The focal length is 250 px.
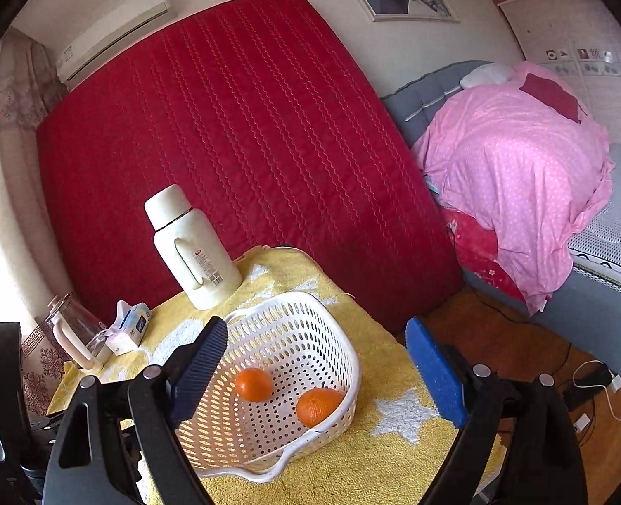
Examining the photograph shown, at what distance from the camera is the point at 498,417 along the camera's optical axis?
0.154 feet

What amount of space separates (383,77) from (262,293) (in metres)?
1.46

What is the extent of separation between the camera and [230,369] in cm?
24.9

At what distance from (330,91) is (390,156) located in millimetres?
398

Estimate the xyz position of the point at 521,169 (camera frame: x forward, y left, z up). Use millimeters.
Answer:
(587, -695, 273)

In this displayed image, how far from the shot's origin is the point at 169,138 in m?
0.88

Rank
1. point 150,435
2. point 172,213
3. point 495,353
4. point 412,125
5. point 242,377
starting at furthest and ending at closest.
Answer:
point 412,125
point 495,353
point 172,213
point 242,377
point 150,435

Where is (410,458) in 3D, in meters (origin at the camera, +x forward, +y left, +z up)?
(0.126, -0.071, -0.147)

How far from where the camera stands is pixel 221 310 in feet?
1.42

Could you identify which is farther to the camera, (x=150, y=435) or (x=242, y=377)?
(x=242, y=377)

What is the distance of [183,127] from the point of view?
0.88 m

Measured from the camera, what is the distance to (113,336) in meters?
0.42

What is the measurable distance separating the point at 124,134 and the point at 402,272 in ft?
4.61

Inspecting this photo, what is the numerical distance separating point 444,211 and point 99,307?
5.796ft

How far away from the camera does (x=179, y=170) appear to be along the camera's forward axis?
903 millimetres

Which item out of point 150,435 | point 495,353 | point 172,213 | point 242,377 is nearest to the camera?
point 150,435

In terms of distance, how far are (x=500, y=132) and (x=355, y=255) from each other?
770mm

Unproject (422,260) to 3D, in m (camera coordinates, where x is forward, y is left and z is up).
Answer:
(1.068, -0.503, -0.038)

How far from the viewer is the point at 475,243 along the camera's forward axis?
0.92m

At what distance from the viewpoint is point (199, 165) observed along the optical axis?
0.92 metres

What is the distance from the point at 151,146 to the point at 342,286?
3.335ft

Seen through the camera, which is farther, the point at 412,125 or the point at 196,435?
the point at 412,125

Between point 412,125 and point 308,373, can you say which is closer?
point 308,373
